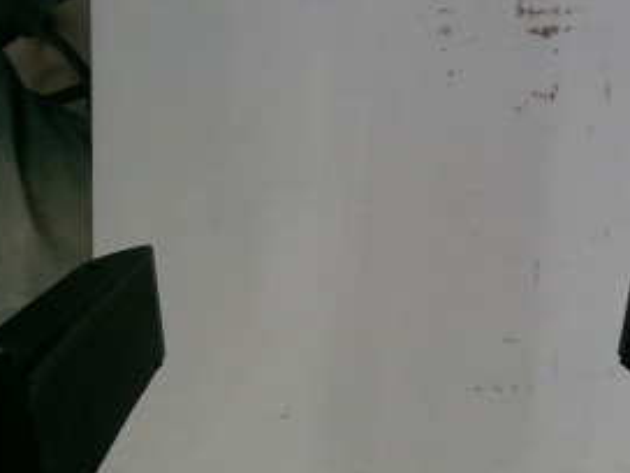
Let me know the depth of the spot at (526, 258). I need it in inches. 10.7
Has the spot at (135, 158) got more than 4 inches of space between it and the camera? Yep
Does the spot at (221, 170) lie beyond 5 inches of the camera? Yep
